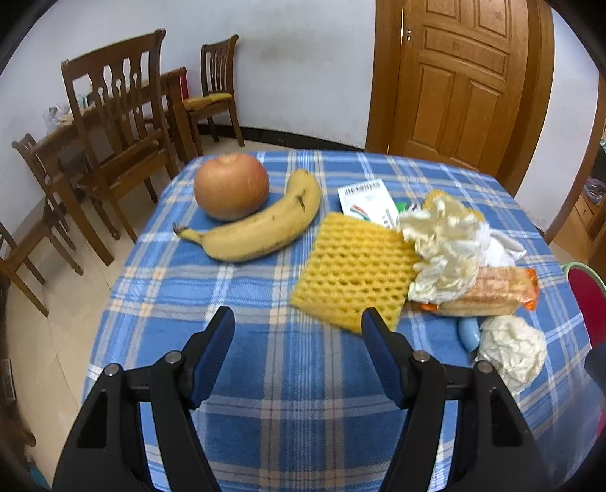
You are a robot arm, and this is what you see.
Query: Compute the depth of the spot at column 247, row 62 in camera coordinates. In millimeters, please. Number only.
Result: 1224
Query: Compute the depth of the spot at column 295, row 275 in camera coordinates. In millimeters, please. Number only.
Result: 182
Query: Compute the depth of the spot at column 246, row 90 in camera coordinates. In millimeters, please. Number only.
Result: 1411
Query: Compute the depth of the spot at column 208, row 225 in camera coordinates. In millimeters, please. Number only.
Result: 224
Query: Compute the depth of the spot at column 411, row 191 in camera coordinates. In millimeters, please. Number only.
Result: 266
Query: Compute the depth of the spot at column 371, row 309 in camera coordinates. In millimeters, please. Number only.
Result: 111
